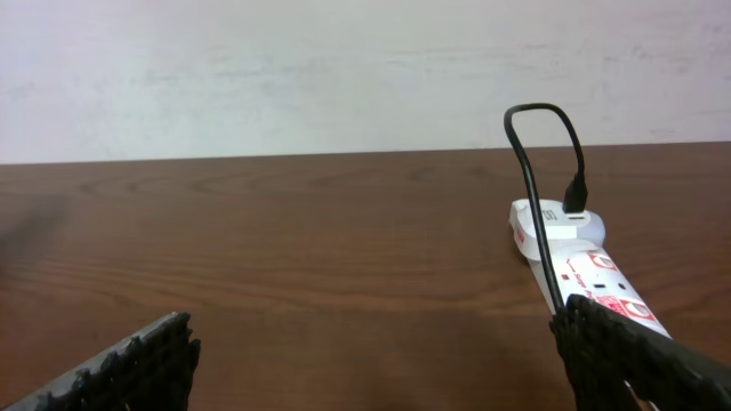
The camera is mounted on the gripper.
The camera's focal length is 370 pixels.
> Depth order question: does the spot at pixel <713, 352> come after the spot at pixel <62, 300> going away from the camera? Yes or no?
no
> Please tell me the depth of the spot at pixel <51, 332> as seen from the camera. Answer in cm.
That's 32.9 cm.
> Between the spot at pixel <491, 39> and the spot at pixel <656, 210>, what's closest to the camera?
The spot at pixel <656, 210> is the nearer one.
